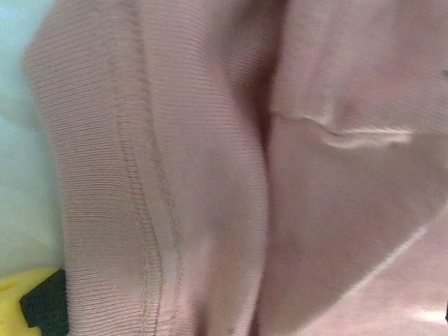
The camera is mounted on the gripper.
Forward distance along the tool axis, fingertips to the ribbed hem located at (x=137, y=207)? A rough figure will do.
7 millimetres.
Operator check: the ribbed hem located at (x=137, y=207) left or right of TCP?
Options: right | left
left
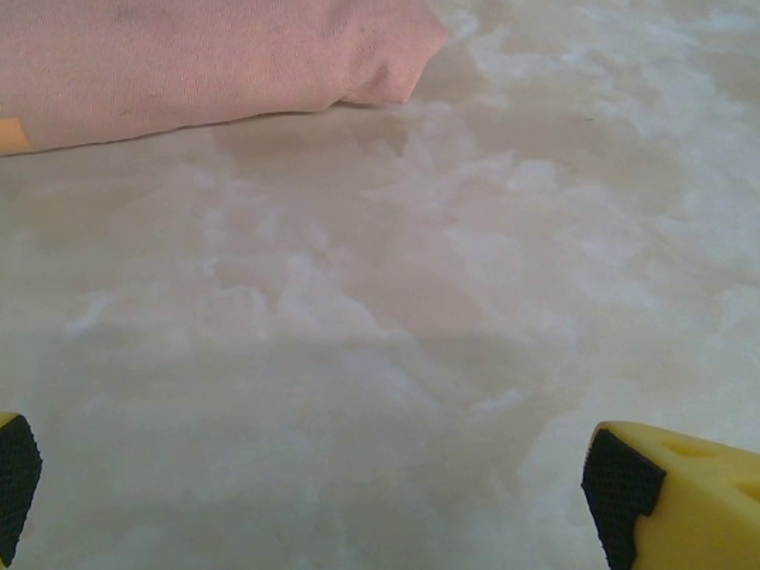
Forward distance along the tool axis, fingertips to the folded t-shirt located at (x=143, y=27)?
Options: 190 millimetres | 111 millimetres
111 millimetres
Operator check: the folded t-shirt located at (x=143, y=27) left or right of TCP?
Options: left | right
left
